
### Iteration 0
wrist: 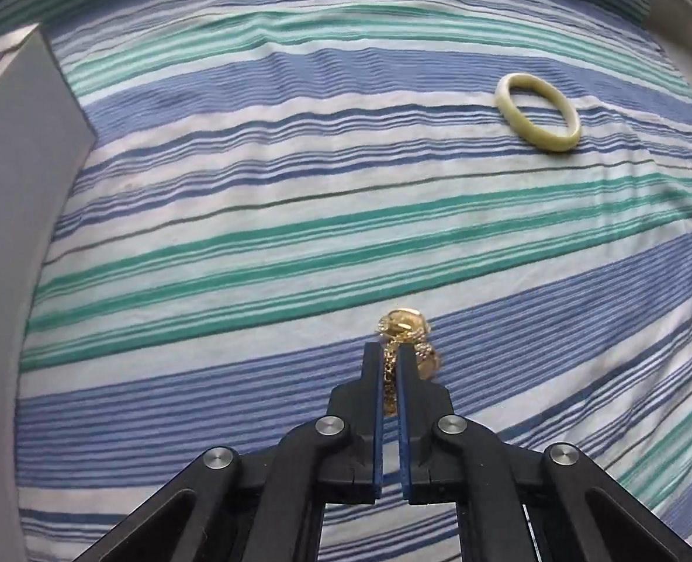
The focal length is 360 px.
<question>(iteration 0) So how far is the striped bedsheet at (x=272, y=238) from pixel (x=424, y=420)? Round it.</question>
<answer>Roughly 12 cm in a straight line.</answer>
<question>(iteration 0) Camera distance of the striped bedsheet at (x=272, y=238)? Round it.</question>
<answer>Close to 18 cm.</answer>

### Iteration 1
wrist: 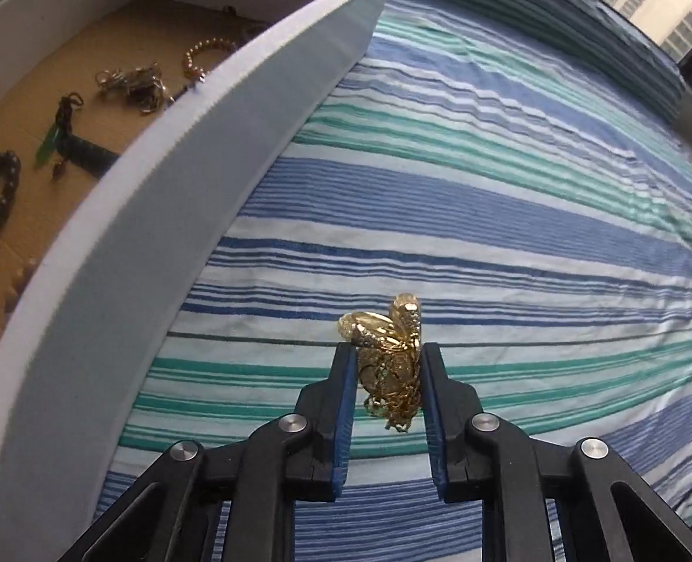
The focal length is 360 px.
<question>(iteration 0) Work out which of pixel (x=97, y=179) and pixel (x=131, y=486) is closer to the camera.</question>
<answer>Pixel (x=131, y=486) is nearer the lens.</answer>
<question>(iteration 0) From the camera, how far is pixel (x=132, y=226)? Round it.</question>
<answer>Maybe 17 cm.</answer>
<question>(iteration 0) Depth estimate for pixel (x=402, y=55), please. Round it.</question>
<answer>Somewhere near 23 cm.</answer>
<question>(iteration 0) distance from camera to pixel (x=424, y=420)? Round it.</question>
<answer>I'd estimate 8 cm.</answer>
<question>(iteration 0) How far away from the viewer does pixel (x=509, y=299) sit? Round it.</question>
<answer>Its depth is about 18 cm.</answer>
